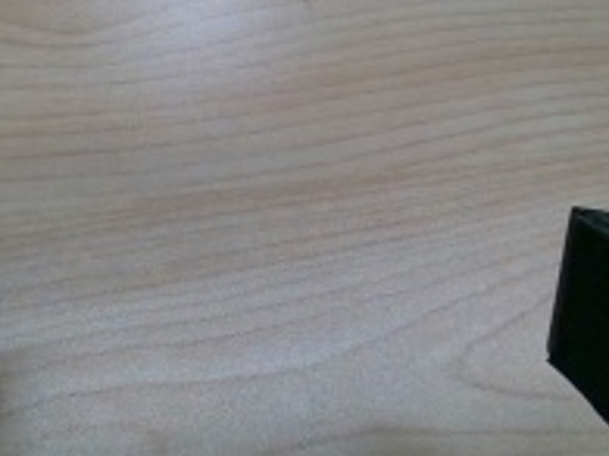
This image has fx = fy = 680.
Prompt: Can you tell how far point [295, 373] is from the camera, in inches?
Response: Roughly 4.7 in from the viewpoint.

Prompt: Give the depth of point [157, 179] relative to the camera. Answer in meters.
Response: 0.134 m or so.

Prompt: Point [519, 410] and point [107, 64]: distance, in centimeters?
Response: Looks like 10.9 cm.

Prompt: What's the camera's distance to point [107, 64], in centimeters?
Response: The camera is 14.6 cm from point [107, 64].

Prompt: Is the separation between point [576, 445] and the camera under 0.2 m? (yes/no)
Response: yes

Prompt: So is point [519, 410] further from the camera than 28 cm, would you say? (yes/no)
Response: no

